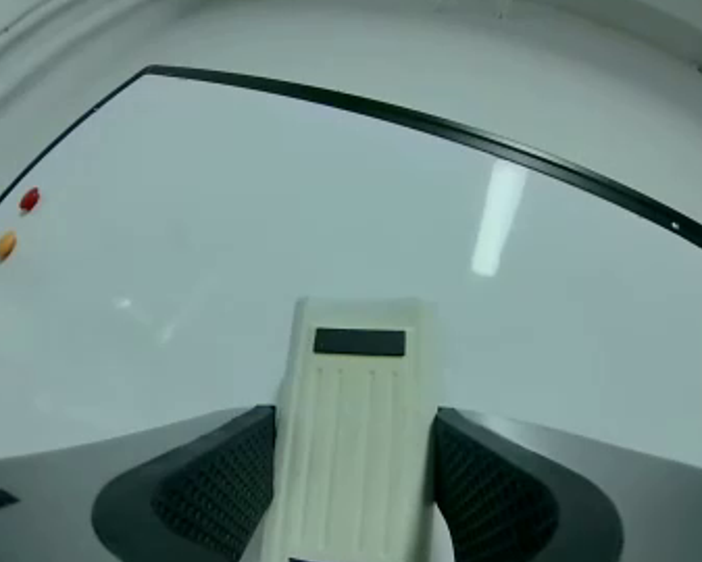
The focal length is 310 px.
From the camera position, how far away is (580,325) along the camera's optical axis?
125 mm

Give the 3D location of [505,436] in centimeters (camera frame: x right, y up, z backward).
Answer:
(4.3, -4.5, -8.1)

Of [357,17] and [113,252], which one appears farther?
[357,17]

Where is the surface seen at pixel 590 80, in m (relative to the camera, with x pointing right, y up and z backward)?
(0.818, 0.673, -0.777)

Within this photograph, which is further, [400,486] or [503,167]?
[503,167]

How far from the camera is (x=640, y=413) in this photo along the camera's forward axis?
0.102m

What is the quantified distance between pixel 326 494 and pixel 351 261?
105mm

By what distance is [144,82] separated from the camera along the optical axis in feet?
1.128

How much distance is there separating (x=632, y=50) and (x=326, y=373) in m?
1.804

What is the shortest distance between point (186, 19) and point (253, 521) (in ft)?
7.215

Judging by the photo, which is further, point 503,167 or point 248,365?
point 503,167

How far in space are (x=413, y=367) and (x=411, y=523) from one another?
0.191 feet

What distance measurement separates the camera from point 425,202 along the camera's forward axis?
17.0cm

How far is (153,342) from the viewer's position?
0.516 ft

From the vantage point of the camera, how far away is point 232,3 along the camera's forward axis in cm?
136.3

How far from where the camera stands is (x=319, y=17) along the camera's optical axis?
1084 millimetres

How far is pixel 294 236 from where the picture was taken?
174mm

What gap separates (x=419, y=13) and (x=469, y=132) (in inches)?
52.59

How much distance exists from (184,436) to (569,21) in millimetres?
1866

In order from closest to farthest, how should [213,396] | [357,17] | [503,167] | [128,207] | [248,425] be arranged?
[248,425], [213,396], [503,167], [128,207], [357,17]

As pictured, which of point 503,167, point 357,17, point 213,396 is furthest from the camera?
point 357,17

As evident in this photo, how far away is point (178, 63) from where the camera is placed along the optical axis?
1028 mm

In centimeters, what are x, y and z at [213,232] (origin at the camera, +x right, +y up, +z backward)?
(-8.6, 2.9, -18.6)
